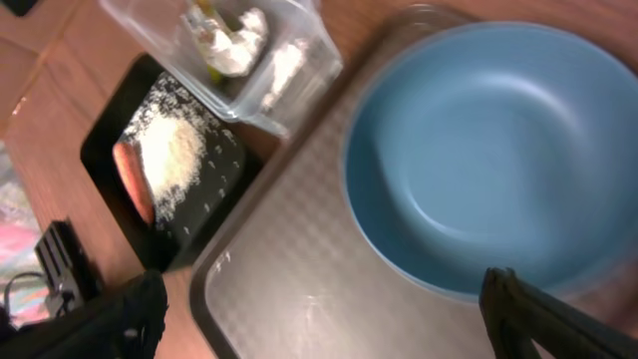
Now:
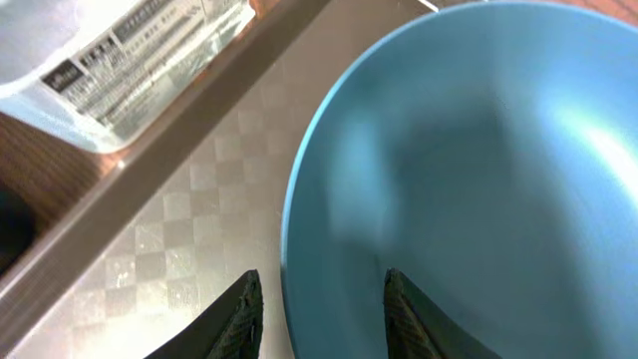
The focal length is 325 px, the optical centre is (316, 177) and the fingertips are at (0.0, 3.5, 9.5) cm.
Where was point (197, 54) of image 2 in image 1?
[313, 87]
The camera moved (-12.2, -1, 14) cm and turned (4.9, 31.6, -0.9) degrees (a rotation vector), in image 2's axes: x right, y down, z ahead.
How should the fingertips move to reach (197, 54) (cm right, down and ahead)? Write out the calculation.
Match in image 1: (313, 87)
Lens distortion: small
Corrected for the turn = (313, 87) rotated by (-4.9, -31.6, 0.9) degrees = (116, 102)
Parallax in x = 116 - 197 = -81 px
Pixels from centre = 116 - 316 = -200 px
Depth = (focal length * move right - pixels from centre * move ahead) / parallax = (325 * (-12.2) - (-200) * 14) / (-81) = (-3965 - (-2800)) / (-81) = -1165 / (-81) = 14.4 cm
Right of the camera = (x - centre x) * depth / focal length = (197 - 316) * 14.4 / 325 = -5.3 cm
Down from the camera = (y - centre y) * depth / focal length = (54 - 177) * 14.4 / 325 = -5.4 cm
Offset = (right, down, depth) - fingertips = (-5.3, -5.4, 14.4) - (0.0, 3.5, 9.5) = (-5.3, -8.9, 4.9) cm
Would closing now pinch that exact spot? no
